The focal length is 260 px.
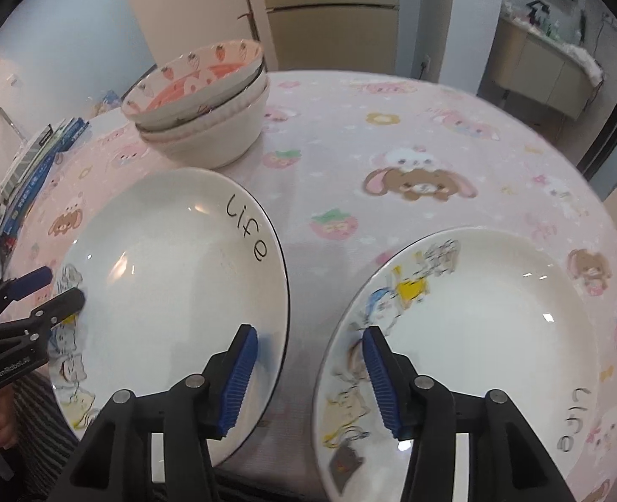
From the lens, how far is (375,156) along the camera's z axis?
20.7cm

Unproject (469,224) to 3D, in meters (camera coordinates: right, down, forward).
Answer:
(0.122, -0.022, 0.170)

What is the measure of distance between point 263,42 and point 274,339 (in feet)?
4.626

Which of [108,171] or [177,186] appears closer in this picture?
[177,186]

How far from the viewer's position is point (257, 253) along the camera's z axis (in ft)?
0.466

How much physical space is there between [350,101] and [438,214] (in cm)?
16.3

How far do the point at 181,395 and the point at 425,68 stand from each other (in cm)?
157.6

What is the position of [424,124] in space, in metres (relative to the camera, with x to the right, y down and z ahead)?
(0.118, -0.131, 0.226)

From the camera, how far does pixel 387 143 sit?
0.214 m

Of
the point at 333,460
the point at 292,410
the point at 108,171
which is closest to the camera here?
the point at 333,460

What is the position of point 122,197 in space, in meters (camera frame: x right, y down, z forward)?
(-0.144, -0.043, 0.162)

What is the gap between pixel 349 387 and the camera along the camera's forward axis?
4.50 inches

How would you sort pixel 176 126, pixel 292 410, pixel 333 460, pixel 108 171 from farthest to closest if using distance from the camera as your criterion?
pixel 108 171
pixel 176 126
pixel 292 410
pixel 333 460

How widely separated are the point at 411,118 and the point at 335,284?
198 mm

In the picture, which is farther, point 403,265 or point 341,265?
point 341,265

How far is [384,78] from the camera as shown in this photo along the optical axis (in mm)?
276

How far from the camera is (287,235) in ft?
0.585

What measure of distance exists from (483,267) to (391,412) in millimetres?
119

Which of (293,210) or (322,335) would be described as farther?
(293,210)

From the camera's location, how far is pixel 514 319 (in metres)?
0.133

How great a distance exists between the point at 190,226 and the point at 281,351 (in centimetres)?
11.1

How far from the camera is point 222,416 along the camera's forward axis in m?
0.063

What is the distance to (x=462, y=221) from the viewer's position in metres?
0.171
